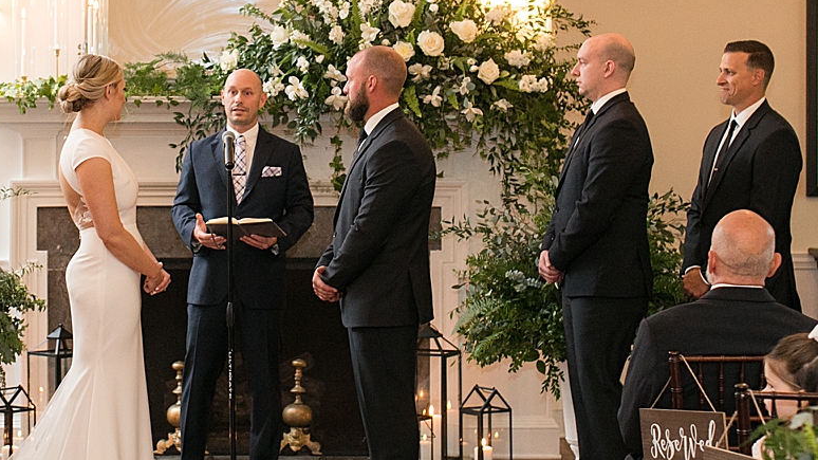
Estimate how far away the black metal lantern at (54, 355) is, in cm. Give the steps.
Edges: (61, 323), (54, 391)
True size: about 31.3 cm
Size in pixels = sqrt((61 - 54)^2 + (391 - 323)^2) = 68 px
Focal length: about 1480 px
Distance from the camera = focal length * true size / size in pixels = 1480 * 31.3 / 68 = 681.2 cm
